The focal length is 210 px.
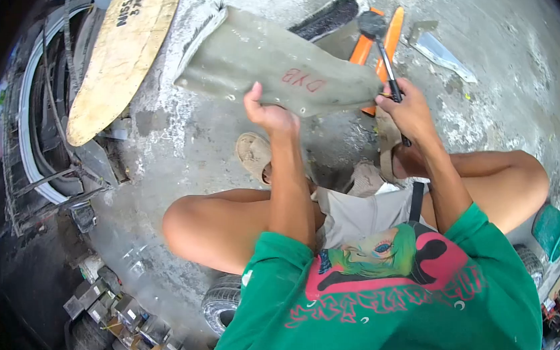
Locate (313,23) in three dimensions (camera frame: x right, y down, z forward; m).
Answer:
(0.087, -0.458, 0.486)

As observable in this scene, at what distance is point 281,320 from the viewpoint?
0.201 m

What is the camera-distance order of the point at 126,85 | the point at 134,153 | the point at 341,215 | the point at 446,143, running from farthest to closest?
the point at 134,153
the point at 126,85
the point at 446,143
the point at 341,215

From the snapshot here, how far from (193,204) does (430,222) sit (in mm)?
473

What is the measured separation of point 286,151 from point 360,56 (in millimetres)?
417

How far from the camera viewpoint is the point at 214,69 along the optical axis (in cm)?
28.4

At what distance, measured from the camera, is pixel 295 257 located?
0.315 metres

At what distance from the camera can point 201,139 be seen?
75.7cm

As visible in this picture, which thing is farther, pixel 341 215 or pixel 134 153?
pixel 134 153

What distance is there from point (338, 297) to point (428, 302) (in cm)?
11.1

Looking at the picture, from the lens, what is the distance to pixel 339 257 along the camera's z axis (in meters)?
0.294

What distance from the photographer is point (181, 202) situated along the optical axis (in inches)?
14.65

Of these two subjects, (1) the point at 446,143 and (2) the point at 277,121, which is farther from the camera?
(1) the point at 446,143

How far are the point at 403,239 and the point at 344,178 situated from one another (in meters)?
0.396

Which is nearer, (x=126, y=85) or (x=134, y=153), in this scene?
(x=126, y=85)

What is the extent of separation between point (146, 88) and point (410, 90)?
0.986 m

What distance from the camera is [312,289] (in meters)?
0.263

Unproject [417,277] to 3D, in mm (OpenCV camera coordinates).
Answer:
(190, 141, 212)

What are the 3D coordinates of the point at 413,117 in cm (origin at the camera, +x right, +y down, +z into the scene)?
(21.2, -9.7, 27.0)

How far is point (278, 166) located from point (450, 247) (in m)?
0.304

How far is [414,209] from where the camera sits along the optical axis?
1.146ft

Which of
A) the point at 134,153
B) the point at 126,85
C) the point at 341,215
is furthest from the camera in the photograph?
the point at 134,153

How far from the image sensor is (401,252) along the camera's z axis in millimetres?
268
